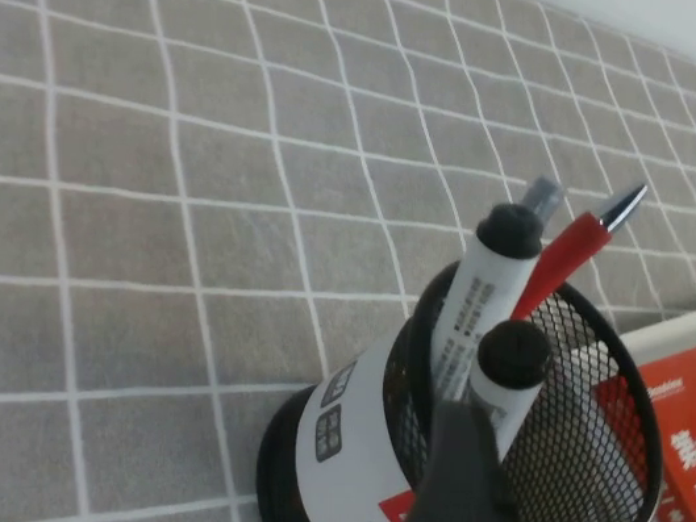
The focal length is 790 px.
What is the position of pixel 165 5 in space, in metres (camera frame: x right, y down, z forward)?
(-0.081, -0.113, 0.363)

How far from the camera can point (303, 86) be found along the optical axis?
387 millimetres

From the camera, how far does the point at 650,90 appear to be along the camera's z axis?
0.586 metres

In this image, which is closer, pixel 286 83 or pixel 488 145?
pixel 286 83

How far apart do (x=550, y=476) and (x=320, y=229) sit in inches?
6.11

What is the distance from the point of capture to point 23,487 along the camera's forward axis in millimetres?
234

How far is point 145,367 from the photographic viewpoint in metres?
0.273

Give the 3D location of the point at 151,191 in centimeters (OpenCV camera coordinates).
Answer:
(-7.6, -2.7, 31.0)

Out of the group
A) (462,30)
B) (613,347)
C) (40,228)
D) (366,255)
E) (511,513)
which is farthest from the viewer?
(462,30)

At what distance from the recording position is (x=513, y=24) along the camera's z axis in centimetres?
52.4

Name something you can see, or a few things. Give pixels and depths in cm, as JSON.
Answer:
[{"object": "marker cap", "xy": [513, 351], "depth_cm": 16.0}, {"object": "red pen", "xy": [563, 258], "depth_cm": 23.4}]

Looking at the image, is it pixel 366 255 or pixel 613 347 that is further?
pixel 366 255

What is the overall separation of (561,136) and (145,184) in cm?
27.9

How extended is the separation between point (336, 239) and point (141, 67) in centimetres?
10.8

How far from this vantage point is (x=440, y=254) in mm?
380

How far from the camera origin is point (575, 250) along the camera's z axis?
0.233 m

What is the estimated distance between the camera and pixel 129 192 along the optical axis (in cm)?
30.5

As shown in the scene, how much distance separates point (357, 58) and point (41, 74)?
0.547ft
